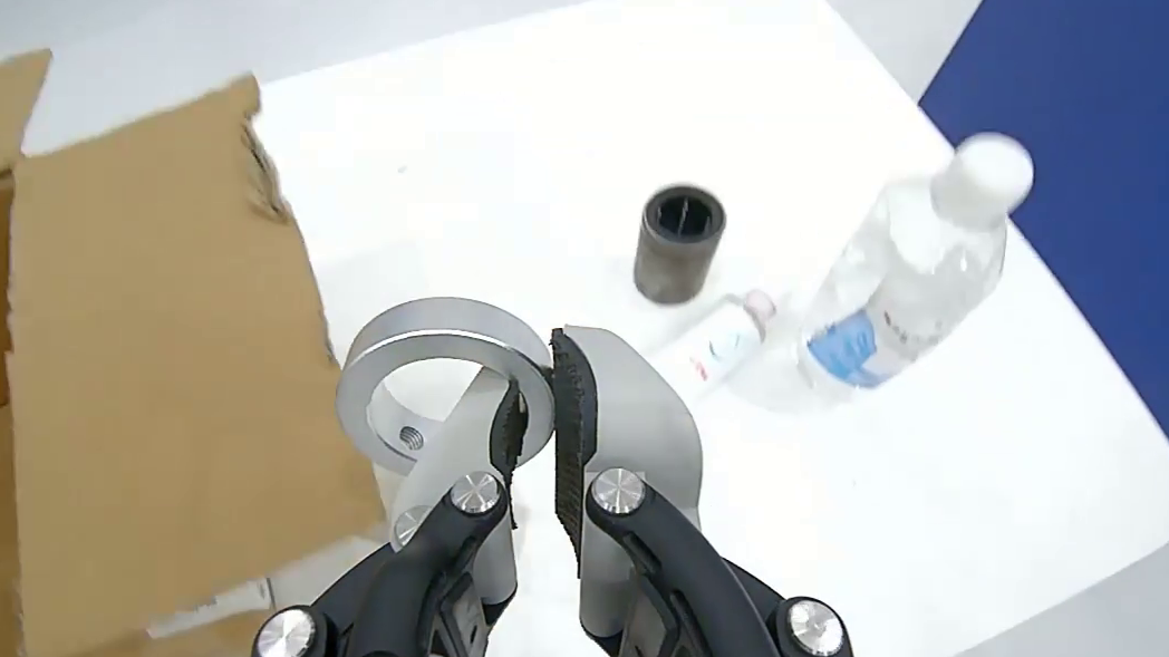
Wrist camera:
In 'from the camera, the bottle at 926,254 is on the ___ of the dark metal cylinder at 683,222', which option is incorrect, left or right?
Left
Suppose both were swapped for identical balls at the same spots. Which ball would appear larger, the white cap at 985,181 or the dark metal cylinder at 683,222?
The white cap
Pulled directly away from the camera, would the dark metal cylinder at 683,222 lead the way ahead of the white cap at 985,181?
Yes
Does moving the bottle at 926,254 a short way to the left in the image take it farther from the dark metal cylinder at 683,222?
No
